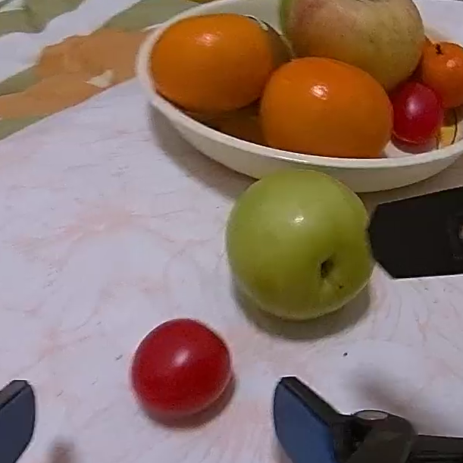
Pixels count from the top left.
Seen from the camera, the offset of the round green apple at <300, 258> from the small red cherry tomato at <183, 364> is 4 centimetres to the right, 3 centimetres up and 1 centimetre forward.
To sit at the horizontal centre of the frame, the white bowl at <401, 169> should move left.
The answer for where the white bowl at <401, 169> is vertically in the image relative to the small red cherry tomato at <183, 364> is up.
